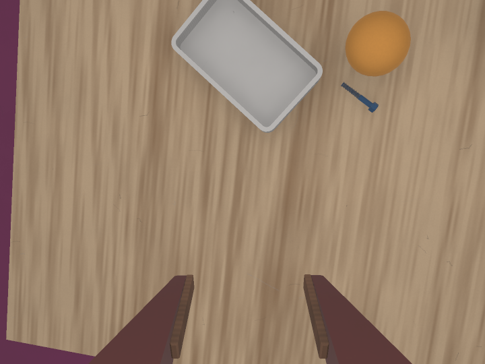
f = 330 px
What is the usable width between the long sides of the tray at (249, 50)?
Approx. 4.1 cm
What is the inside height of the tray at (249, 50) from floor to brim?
Approx. 0.8 cm
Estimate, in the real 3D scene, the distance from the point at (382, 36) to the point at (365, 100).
Approx. 3.6 cm
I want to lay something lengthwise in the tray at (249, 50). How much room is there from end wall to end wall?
Approx. 7.0 cm
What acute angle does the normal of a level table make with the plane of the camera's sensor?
Approx. 81 deg
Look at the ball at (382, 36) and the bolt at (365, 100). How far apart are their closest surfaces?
Approx. 0.8 cm
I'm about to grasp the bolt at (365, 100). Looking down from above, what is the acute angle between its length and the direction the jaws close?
Approx. 38 deg
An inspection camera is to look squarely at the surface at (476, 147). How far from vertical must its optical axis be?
Approx. 0 deg
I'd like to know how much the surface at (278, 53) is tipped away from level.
Approx. 0 deg
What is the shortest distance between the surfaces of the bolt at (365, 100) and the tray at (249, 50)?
Approx. 1.2 cm
